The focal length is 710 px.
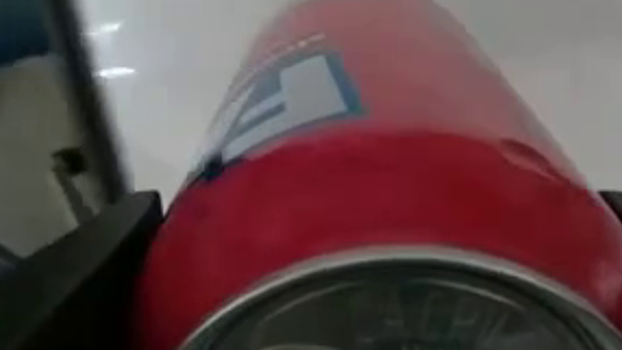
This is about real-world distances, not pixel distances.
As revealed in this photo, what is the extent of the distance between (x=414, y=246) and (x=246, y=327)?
19mm

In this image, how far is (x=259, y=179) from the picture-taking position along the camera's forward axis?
7.9cm

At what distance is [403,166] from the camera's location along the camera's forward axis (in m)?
0.08

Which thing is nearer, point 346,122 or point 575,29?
point 346,122

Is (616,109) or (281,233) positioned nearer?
(281,233)

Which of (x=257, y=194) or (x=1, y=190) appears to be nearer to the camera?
(x=257, y=194)

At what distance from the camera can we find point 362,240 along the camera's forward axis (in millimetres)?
72

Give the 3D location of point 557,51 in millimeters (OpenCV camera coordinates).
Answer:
(78, -39, 219)

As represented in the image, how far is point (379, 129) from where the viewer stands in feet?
0.26

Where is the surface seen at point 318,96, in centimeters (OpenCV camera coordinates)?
(0.1, -1.0, 9.3)

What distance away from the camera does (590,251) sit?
2.99 inches

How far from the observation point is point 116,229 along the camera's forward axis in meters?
0.09

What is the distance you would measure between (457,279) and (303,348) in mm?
18

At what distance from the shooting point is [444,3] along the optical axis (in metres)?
0.23

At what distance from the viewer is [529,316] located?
7.4cm

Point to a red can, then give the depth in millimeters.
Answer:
[390, 175], 75 millimeters

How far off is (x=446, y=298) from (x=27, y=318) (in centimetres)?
4.1

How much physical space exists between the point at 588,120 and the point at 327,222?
0.17m
